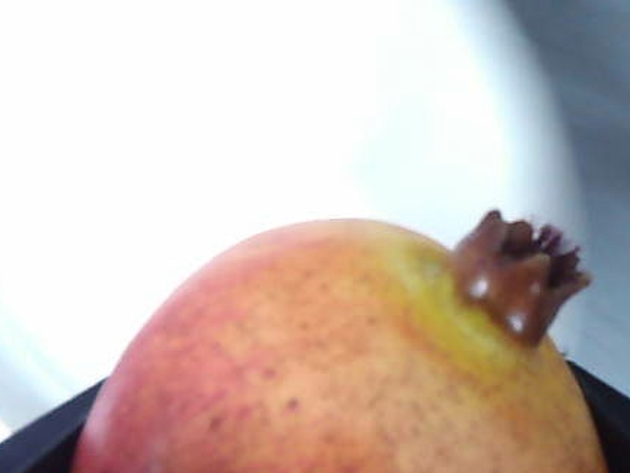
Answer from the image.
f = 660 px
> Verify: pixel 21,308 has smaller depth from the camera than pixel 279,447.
nope
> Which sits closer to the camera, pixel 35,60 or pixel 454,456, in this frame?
pixel 454,456
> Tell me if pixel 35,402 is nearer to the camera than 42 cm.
yep
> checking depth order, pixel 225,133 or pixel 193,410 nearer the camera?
pixel 193,410
